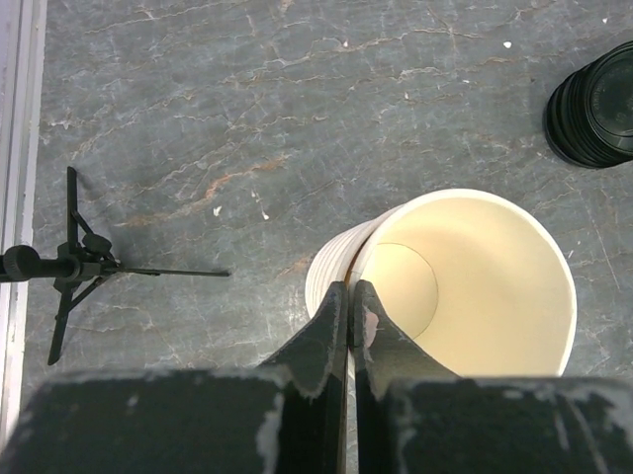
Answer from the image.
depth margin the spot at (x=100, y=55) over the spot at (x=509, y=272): 0.276 metres.
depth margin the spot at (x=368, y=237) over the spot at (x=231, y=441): 0.129 metres.
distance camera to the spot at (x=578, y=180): 0.382 metres.
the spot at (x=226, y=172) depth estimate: 0.425 metres.
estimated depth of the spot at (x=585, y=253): 0.377 metres.
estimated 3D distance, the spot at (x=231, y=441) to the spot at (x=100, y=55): 0.508 metres.
